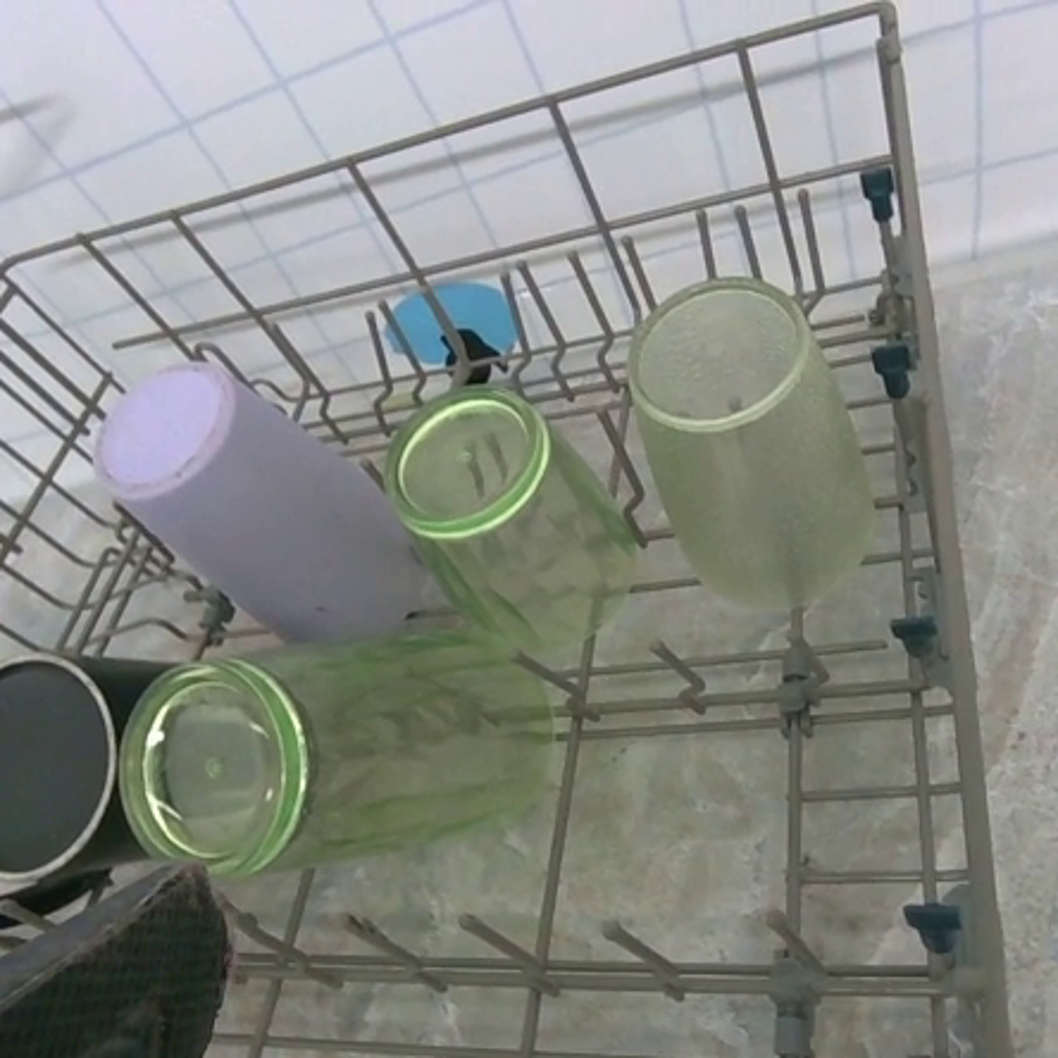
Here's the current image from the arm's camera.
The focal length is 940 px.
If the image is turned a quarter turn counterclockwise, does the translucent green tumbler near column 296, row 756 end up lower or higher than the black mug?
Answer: higher
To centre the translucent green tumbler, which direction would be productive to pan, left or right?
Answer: left
